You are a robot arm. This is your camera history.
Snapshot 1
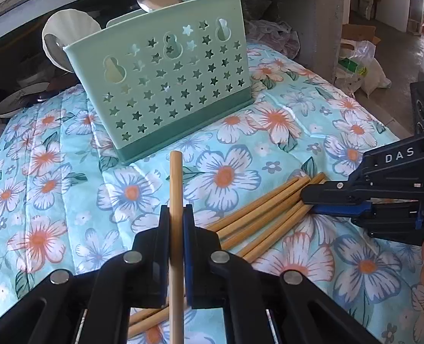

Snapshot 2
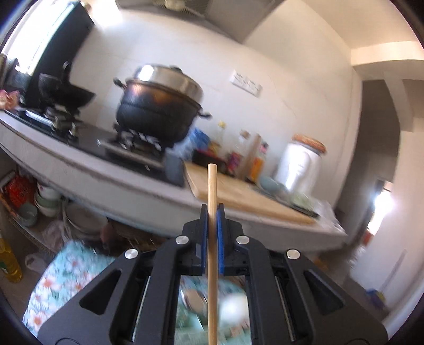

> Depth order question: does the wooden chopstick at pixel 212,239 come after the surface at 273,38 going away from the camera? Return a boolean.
False
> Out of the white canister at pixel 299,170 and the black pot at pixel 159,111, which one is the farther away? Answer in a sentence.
It would be the white canister.
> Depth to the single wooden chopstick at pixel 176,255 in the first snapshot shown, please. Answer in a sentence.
The camera is 0.104 meters from the single wooden chopstick at pixel 176,255 in the first snapshot shown.
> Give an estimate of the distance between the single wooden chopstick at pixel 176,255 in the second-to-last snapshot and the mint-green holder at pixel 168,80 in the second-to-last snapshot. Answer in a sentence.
It's about 0.174 meters.
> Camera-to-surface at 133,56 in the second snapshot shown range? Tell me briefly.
Around 0.669 meters.
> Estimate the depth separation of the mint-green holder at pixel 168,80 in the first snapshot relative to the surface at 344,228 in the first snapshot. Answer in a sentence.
The mint-green holder at pixel 168,80 in the first snapshot is farther by 0.047 meters.
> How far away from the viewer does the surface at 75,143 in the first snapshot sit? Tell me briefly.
Close to 0.267 meters.
